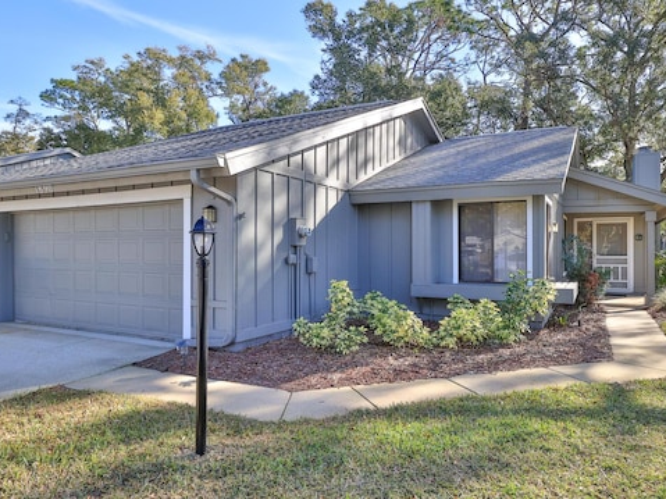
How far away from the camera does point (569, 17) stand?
18935mm

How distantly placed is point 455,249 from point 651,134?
1586cm

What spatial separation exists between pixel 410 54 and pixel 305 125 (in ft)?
61.6

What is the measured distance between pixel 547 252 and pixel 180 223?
235 inches

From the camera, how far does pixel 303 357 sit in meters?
5.77

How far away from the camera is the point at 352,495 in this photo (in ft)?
8.64

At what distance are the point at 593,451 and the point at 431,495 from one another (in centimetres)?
132

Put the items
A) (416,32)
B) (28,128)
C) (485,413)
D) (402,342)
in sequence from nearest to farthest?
1. (485,413)
2. (402,342)
3. (416,32)
4. (28,128)

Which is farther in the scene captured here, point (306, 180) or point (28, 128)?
point (28, 128)

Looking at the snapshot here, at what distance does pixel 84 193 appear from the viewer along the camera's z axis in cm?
734

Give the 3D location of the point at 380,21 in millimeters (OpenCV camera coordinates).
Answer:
(2440, -11672, 23547)

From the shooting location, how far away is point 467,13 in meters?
21.6

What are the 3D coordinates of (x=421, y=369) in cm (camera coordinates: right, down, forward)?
(103, 137, 527)

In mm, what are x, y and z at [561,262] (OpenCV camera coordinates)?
(5117, 280, 10189)

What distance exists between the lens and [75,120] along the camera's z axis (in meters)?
27.9

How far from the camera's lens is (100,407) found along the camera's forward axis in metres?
4.06

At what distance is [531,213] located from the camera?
23.9ft

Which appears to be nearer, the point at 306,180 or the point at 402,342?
the point at 402,342

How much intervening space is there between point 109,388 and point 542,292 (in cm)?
574

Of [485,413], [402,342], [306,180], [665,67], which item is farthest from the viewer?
[665,67]

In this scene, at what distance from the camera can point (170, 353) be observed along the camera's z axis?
599cm

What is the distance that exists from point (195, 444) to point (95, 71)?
1152 inches
